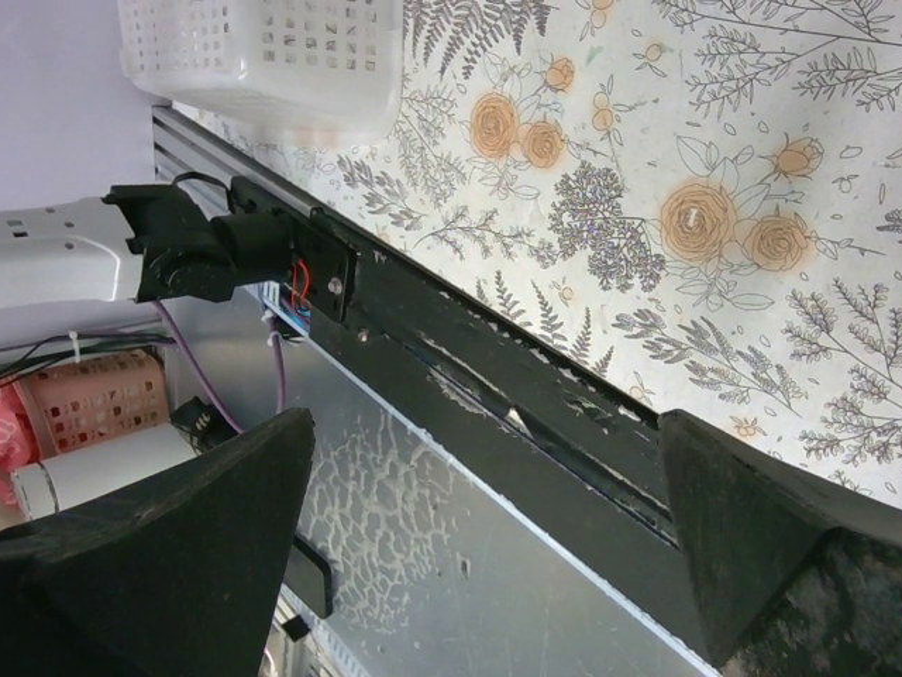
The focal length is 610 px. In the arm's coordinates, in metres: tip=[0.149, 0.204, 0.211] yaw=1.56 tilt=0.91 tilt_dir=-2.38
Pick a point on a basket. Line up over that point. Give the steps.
Basket: at (289, 64)
Where the gripper would land: (773, 294)
Gap right in the image ≈ -0.284 m
Gap up in the image ≈ 0.127 m
Image right, in the arm's axes = (cos(yaw), sin(yaw)) = (cos(1.56), sin(1.56)) = (0.011, 1.000)
Image up, in the arm's axes = (-sin(yaw), cos(yaw)) = (-1.000, 0.011)
Move = gap right × image right + gap up × image up = -0.284 × (0.011, 1.000) + 0.127 × (-1.000, 0.011) = (-0.130, -0.283) m
Goal = tip + move = (0.149, 0.204) + (-0.130, -0.283) = (0.019, -0.079) m
Distance to move = √((-0.130)² + (-0.283)²) = 0.311 m
Lined up before the move (within 0.02 m)? 0.311 ≥ 0.02, so no
